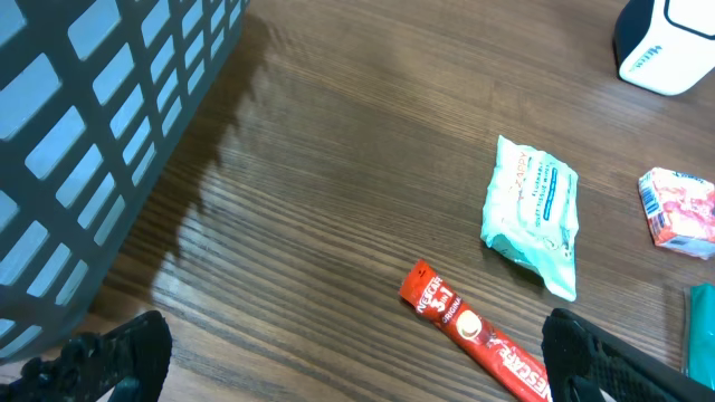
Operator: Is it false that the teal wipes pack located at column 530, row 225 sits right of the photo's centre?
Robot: no
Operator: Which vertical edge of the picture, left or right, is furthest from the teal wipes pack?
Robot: left
